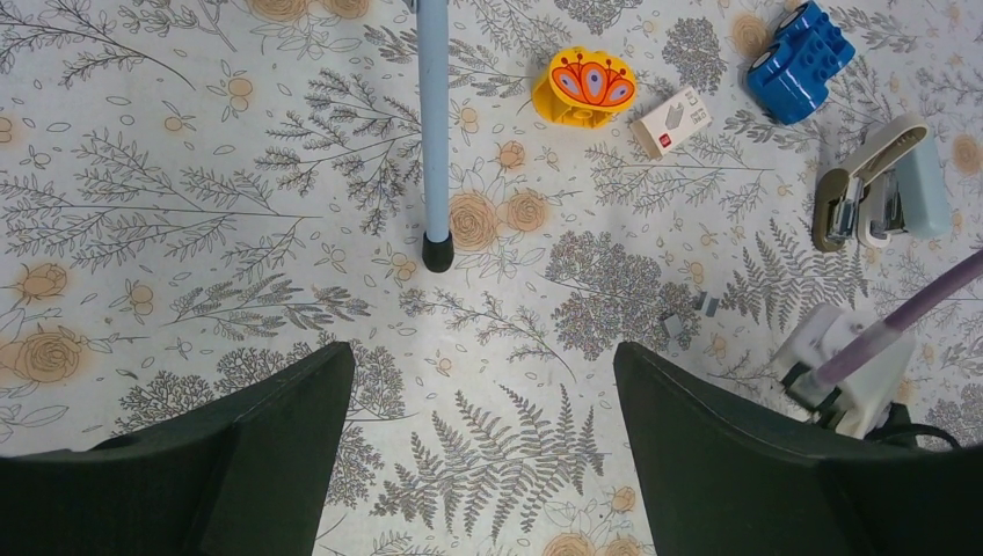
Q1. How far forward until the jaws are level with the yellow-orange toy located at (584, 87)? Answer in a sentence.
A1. Only counting the approach direction, the yellow-orange toy located at (584, 87) is forward of the fingertip plane by 22.3cm.

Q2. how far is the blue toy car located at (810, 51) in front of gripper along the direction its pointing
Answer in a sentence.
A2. Along where the gripper points, the separation between its tips and the blue toy car located at (810, 51) is 29.4cm.

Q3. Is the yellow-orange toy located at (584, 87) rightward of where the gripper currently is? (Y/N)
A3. Y

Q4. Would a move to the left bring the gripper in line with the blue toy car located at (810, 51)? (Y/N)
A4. N

